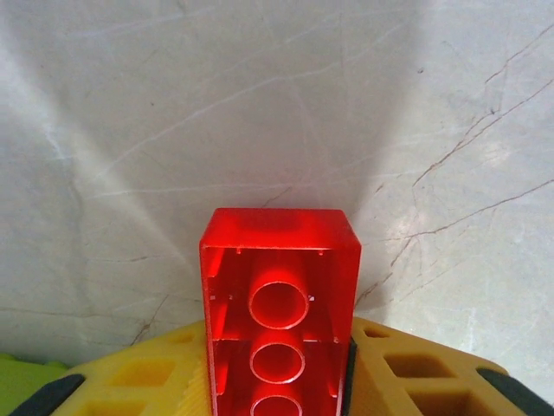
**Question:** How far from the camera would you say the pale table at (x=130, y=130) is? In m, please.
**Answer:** 0.083 m

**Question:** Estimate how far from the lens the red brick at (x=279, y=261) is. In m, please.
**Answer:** 0.073 m

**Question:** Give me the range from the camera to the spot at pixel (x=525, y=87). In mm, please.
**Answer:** 79 mm

